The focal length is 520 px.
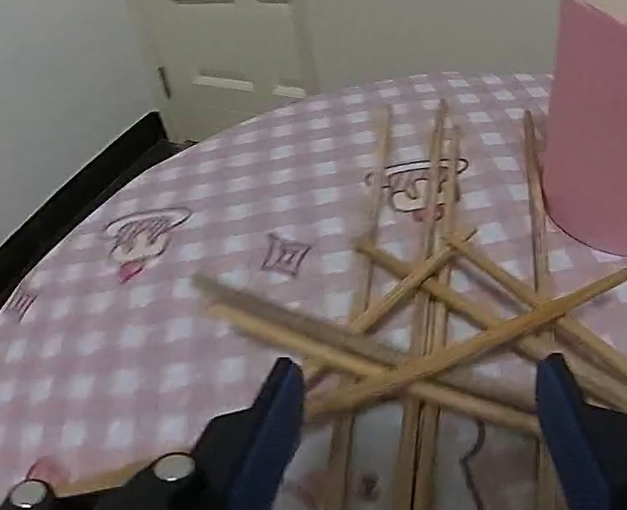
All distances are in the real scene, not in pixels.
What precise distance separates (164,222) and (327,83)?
37.0 cm

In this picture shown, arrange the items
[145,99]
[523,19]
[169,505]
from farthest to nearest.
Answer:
[145,99] > [523,19] > [169,505]

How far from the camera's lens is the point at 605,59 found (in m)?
0.154

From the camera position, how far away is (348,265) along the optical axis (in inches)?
9.16

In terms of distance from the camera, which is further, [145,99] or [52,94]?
[145,99]

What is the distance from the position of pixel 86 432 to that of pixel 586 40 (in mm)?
248

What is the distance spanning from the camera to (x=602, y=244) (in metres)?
0.206

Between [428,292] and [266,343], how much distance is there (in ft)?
0.227

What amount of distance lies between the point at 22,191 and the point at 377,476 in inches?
60.04

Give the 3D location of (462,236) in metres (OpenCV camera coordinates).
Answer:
(0.067, -0.008, 0.230)

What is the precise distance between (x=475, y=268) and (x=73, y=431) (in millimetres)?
187

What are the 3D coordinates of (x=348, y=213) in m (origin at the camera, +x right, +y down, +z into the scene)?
(0.017, -0.020, 0.256)

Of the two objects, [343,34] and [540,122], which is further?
[343,34]

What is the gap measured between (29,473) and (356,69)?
50.2 cm

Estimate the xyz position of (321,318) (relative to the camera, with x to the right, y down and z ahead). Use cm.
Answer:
(0.3, 2.6, 21.5)

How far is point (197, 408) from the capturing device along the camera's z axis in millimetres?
195

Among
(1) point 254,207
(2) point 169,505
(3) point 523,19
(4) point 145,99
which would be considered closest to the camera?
(2) point 169,505

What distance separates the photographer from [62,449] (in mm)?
190

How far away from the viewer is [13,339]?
239 mm

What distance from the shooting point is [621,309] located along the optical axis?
0.607ft

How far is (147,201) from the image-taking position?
0.297 meters

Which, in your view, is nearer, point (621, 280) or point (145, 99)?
point (621, 280)

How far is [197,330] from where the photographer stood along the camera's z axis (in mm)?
222
